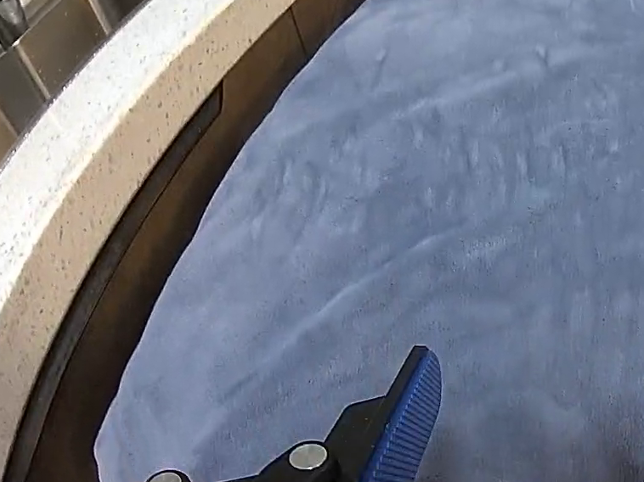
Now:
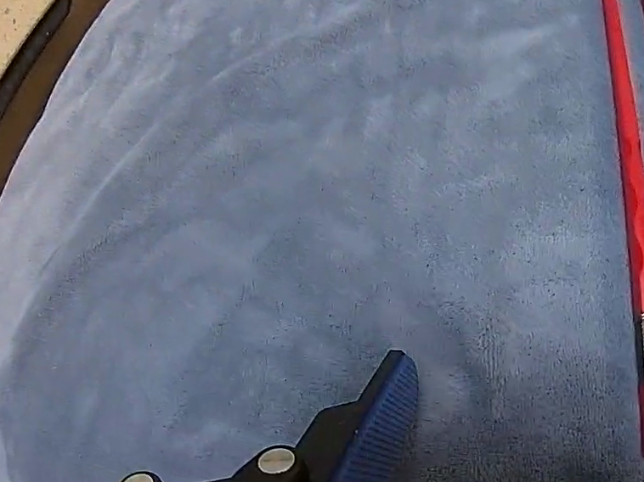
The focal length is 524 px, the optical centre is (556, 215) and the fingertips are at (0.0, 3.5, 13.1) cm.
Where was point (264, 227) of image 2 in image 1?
[482, 400]
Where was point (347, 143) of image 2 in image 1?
[555, 333]
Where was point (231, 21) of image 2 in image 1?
[420, 179]
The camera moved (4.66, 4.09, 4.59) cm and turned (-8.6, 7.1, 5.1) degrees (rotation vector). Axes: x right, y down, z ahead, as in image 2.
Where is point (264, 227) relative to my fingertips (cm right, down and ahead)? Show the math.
In image 1: (482, 400)
Lens distortion: too large to triangulate
Estimated depth ≈ 14.7 cm
Right of the camera ≈ -9.2 cm
Down from the camera ≈ 0.4 cm
Offset = (right, down, depth) - fingertips = (-9.2, 0.4, 14.7) - (0.0, 3.5, 13.1) = (-9.2, -3.1, 1.6) cm
If I closed now, would that point be between the fingertips? no
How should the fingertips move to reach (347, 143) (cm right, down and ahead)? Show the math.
In image 1: (555, 333)
Lens distortion: too large to triangulate
Estimated depth ≈ 16.4 cm
Right of the camera ≈ -7.0 cm
Down from the camera ≈ -2.4 cm
Offset = (right, down, depth) - fingertips = (-7.0, -2.4, 16.4) - (0.0, 3.5, 13.1) = (-7.0, -5.9, 3.3) cm
If I closed now, would that point be between the fingertips? no
